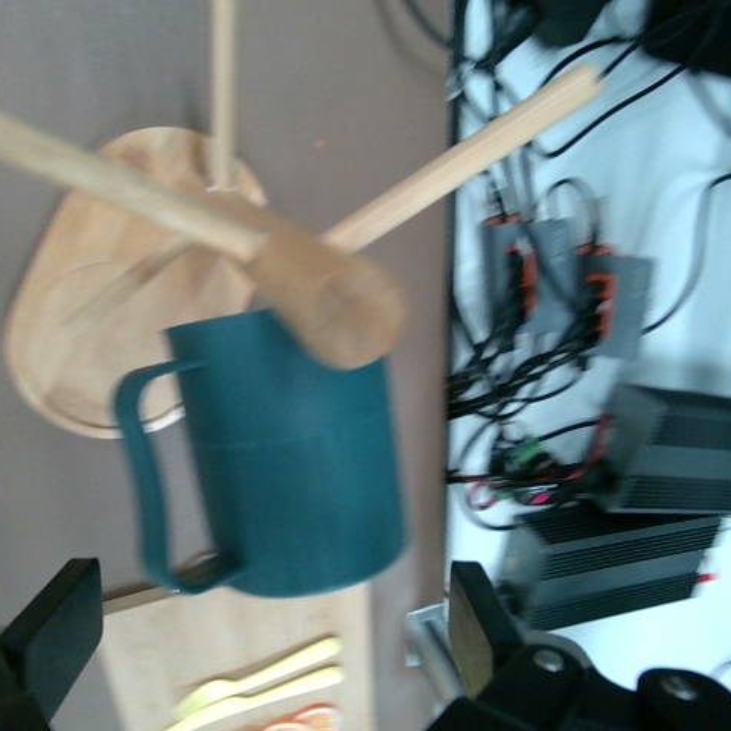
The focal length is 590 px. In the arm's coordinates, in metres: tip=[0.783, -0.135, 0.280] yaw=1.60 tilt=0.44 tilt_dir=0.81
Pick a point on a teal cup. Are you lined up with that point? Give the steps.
Teal cup: pixel (285, 457)
Spot straight below the gripper: (249, 528)
Offset right in the image ≈ 0.014 m
Offset up in the image ≈ 0.024 m
Image right, in the arm's axes = (cos(yaw), sin(yaw)) = (cos(1.60), sin(1.60)) = (-0.029, 1.000)
Image up, in the arm's axes = (-sin(yaw), cos(yaw)) = (-1.000, -0.029)
Move = offset right · image right + offset up · image up = 0.014 · (-0.029, 1.000) + 0.024 · (-1.000, -0.029) = (-0.024, 0.013) m
Goal = tip + move = (0.783, -0.135) + (-0.024, 0.013) = (0.759, -0.122) m
Distance to move = √((-0.024)² + 0.013²) = 0.027 m
Lined up (within 0.02 m)? 0.027 ≥ 0.02, so no
